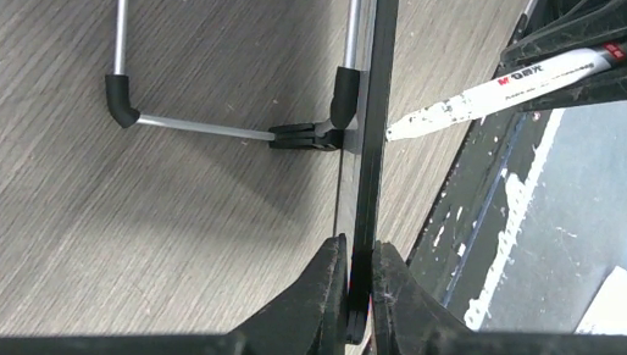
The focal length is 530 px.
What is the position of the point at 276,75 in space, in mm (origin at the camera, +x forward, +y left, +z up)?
(334, 22, 64)

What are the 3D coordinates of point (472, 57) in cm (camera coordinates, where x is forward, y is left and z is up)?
(47.0, -14.6, 10.9)

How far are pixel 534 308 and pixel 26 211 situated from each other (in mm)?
501

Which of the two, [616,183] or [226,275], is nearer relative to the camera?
[226,275]

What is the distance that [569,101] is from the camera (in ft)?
0.56

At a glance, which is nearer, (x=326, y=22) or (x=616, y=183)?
(x=326, y=22)

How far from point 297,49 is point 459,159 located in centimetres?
19.6

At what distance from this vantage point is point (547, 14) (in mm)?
543

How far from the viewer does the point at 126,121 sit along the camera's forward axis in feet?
0.91

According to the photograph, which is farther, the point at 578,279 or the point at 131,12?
the point at 578,279

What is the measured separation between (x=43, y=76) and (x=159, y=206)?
0.273 ft

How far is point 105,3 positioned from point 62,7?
0.02 metres

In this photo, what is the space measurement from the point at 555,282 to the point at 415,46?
13.65 inches

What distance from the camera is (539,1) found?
0.54 metres

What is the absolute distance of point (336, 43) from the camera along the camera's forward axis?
1.198 ft

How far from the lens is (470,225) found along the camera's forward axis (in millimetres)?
474

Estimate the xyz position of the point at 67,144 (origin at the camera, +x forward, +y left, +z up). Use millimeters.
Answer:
(262, 116, 16)

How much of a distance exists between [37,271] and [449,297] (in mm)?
326

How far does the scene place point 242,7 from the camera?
317 mm

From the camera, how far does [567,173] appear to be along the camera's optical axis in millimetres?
598

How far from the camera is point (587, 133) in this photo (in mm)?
630

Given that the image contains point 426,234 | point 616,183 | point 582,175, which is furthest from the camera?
point 616,183

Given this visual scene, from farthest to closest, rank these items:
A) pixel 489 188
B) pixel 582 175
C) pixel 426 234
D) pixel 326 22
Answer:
pixel 582 175 → pixel 489 188 → pixel 426 234 → pixel 326 22
